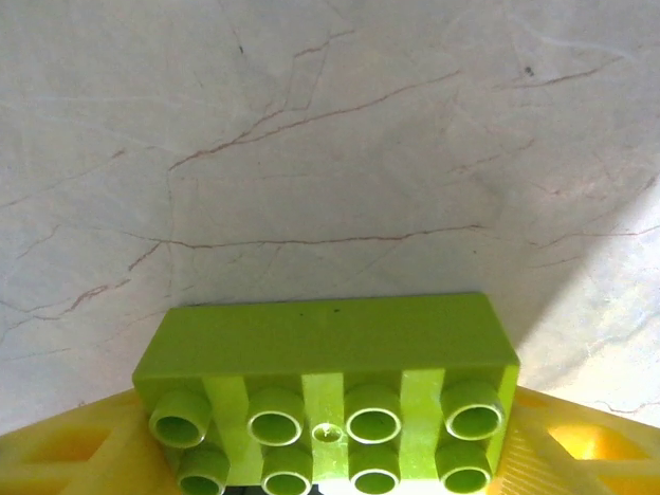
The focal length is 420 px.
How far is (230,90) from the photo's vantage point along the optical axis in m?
0.06

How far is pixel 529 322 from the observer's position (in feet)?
0.28

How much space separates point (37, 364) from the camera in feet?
0.31

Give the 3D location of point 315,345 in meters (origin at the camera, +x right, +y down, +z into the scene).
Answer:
(-0.003, 0.017, 0.074)

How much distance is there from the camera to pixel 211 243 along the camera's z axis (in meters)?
0.08

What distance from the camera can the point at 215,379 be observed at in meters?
0.07

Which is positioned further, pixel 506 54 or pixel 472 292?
pixel 472 292

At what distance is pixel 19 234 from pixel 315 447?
7.0 centimetres

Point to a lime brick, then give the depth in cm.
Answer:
(327, 352), 7.2 cm

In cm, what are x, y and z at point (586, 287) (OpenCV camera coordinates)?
(5.0, 0.8, 8.0)

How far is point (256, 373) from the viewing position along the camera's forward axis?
7.0cm

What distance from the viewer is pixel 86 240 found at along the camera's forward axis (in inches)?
3.07

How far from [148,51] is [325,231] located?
0.131ft

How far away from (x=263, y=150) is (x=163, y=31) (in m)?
0.02

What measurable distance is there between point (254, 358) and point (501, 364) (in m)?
0.04

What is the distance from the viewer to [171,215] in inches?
2.95

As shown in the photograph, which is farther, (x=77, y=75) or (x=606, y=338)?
(x=606, y=338)
